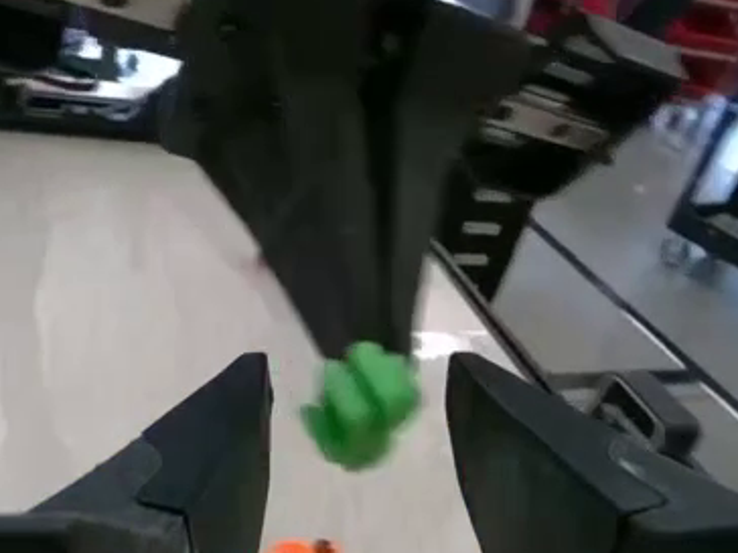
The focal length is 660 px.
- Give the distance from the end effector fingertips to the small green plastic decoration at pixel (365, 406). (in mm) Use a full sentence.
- Measured at the fingertips, my distance to the small green plastic decoration at pixel (365, 406) is 15 millimeters.
